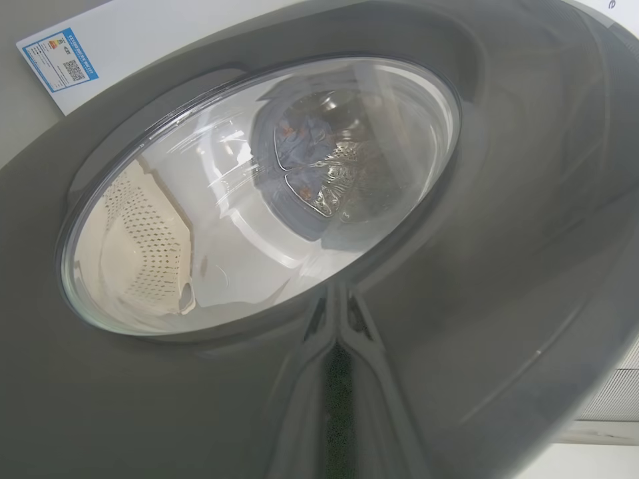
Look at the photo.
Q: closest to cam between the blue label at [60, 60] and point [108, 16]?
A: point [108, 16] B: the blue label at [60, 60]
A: A
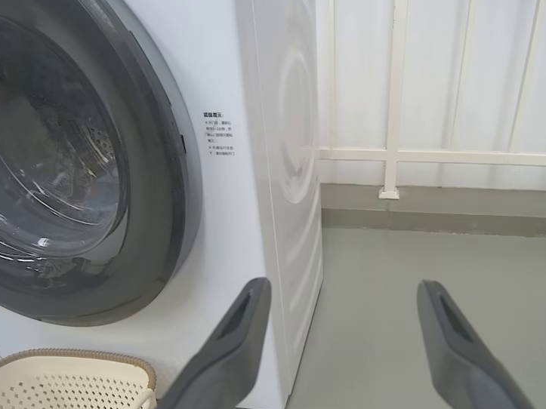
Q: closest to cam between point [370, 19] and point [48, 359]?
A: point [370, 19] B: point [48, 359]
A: B
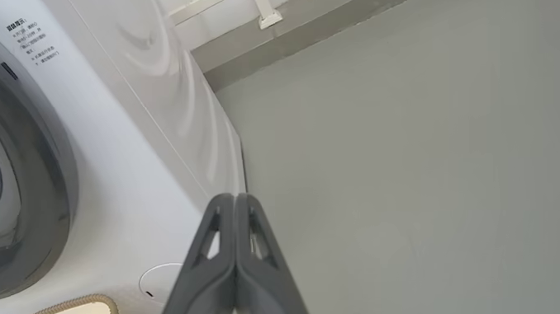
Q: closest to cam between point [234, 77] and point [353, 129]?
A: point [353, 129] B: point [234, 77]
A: A
